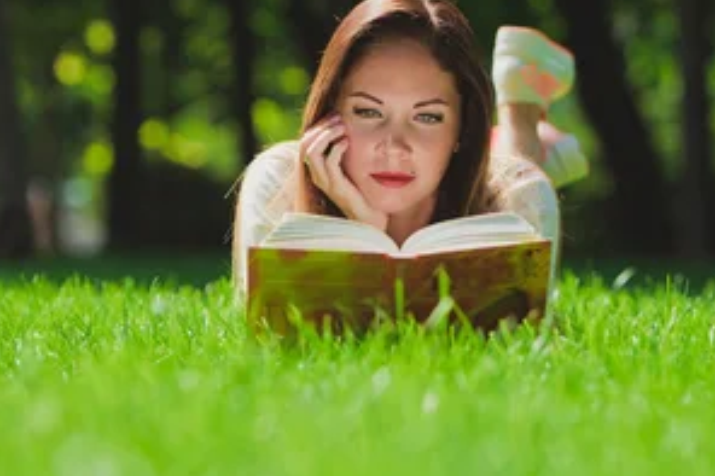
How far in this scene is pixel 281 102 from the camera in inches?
1302

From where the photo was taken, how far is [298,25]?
21.3 metres

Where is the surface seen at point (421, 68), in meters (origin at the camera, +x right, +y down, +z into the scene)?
(0.21, -0.56, 4.88)

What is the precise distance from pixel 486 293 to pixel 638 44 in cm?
2431

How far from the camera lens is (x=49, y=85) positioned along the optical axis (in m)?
32.6

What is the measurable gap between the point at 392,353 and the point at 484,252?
0.46 metres

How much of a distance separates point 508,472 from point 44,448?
861 mm

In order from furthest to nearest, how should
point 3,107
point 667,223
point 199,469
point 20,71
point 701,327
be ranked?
point 20,71
point 667,223
point 3,107
point 701,327
point 199,469

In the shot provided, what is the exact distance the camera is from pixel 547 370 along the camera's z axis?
3927 mm

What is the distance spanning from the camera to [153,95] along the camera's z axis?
104ft

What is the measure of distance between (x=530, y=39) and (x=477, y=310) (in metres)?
2.29

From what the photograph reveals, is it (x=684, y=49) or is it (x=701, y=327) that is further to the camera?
(x=684, y=49)

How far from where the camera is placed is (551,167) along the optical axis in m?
6.80

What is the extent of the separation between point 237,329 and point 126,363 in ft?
3.93

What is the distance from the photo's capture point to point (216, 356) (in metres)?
4.41

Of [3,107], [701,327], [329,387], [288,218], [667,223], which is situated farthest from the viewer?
[667,223]

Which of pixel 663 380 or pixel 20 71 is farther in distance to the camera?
pixel 20 71

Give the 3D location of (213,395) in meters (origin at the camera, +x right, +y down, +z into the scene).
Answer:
(-0.33, 0.36, 3.42)

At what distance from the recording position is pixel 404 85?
4.84m

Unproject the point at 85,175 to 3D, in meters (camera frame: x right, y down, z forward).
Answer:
(-8.40, -1.95, 46.18)

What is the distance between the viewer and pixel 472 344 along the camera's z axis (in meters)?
4.27

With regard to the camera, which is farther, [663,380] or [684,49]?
[684,49]

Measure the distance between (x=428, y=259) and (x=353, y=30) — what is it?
1.00 metres
